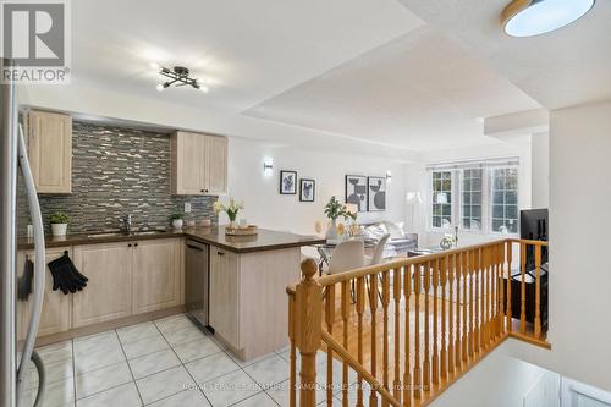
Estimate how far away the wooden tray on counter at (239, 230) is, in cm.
318.6
